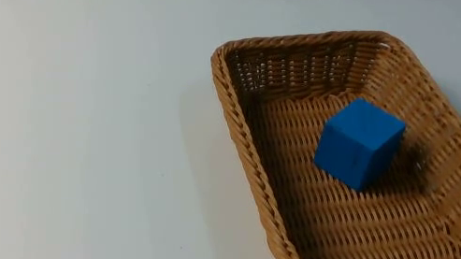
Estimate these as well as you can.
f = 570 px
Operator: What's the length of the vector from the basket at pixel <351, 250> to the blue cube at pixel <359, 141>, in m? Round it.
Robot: Approximately 0.09 meters.
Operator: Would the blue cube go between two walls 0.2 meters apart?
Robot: yes
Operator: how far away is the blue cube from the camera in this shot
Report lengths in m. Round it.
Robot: Close to 0.48 meters.
